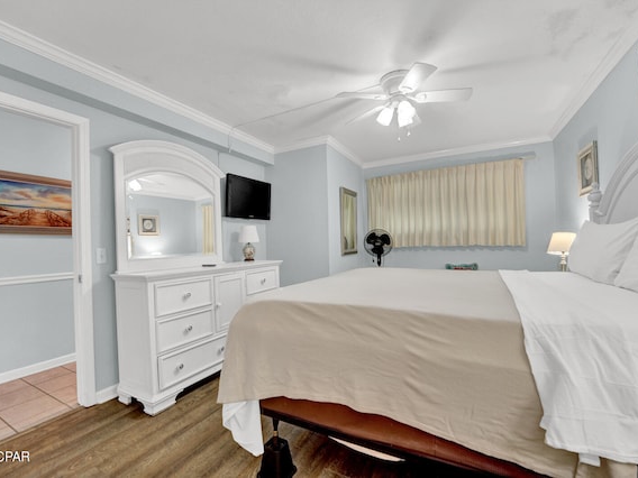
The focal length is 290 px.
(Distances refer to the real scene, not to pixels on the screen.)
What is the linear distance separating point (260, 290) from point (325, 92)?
200 cm

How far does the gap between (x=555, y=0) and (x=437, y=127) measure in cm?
177

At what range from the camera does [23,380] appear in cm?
246

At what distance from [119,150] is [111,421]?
6.33 ft

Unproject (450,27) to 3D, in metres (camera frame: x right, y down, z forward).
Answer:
(0.80, -1.29, 1.79)

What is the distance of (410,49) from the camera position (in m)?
1.98

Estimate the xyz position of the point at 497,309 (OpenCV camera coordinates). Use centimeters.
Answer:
(72, 29, 119)

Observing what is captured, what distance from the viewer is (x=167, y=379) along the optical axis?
6.67 feet

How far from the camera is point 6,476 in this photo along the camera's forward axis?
54.5 inches

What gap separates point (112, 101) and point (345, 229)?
9.64ft

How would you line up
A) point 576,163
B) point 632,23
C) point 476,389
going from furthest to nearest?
point 576,163 → point 632,23 → point 476,389

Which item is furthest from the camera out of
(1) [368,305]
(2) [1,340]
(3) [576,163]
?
(3) [576,163]

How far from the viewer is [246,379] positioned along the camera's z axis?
54.1 inches

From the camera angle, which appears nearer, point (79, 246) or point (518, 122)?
point (79, 246)

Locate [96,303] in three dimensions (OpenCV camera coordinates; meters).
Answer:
(-1.65, 0.48, 2.08)

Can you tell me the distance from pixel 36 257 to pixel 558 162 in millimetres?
5839

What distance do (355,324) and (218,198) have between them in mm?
2421

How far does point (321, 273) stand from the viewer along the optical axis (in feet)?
12.0

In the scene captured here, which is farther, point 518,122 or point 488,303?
point 518,122

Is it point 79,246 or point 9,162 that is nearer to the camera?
point 79,246

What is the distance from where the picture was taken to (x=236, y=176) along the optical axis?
3.31 m

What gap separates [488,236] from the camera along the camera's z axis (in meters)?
4.10

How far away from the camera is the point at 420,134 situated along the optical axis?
3627 mm
